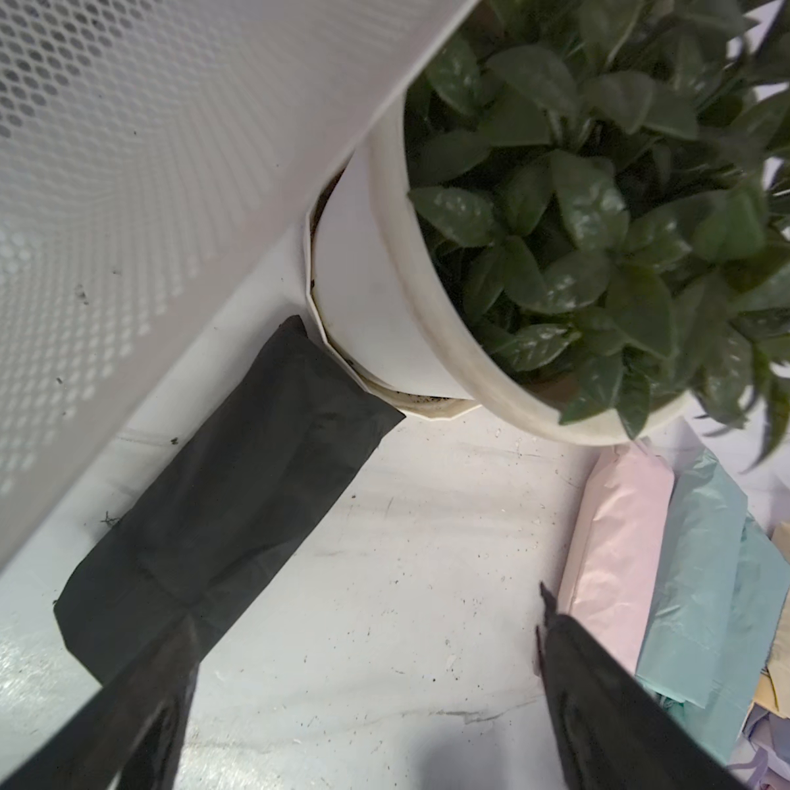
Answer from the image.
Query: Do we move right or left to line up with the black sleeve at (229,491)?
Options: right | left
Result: left
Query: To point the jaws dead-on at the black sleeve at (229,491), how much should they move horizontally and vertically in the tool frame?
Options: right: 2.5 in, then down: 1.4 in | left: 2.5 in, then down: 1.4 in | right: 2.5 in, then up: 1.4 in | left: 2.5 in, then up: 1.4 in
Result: left: 2.5 in, then down: 1.4 in
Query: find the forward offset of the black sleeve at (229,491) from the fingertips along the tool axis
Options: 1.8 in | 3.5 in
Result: 3.5 in
